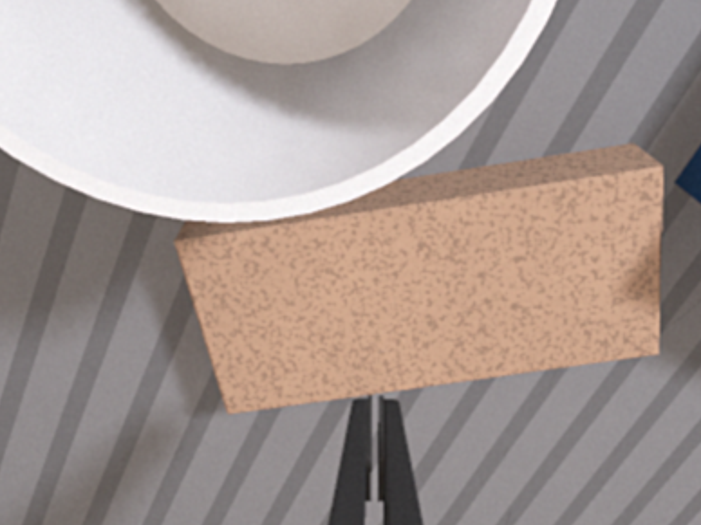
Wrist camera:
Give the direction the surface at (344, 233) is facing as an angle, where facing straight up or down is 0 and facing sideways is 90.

0 degrees

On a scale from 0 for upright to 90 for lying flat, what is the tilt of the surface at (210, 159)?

1 degree

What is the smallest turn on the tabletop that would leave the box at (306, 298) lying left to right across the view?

10 degrees

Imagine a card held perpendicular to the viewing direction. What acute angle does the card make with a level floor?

28 degrees

